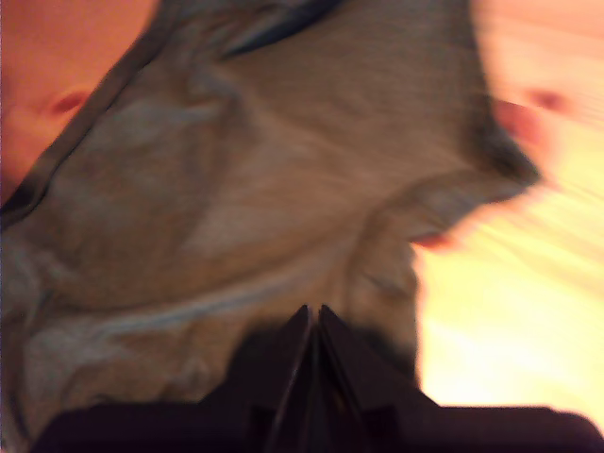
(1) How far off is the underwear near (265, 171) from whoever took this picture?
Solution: The depth is 275 millimeters.
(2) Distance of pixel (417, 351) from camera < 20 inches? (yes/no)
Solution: yes
